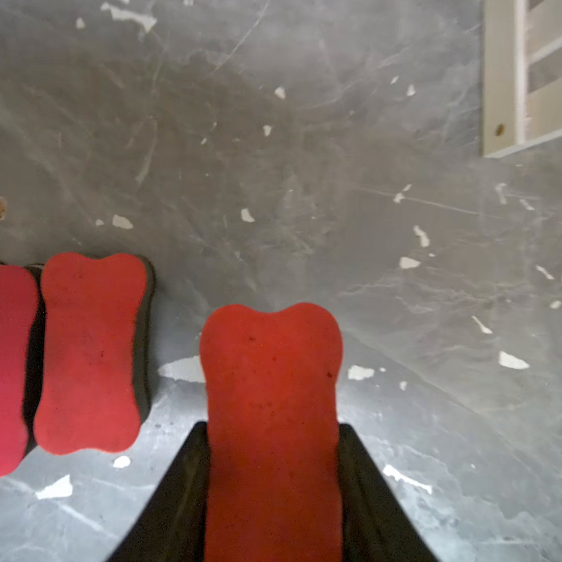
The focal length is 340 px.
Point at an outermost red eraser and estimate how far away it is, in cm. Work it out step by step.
Location: (269, 356)
Opposite edges: (208, 433), (338, 433)
Size in the image = 338 - 208 = 130 px
True size: about 3.1 cm
Distance = focal length * true size / size in the image = 340 * 3.1 / 130 = 8.1 cm
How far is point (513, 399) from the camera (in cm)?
17.0
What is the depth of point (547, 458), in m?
0.17
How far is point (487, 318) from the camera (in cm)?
17.0
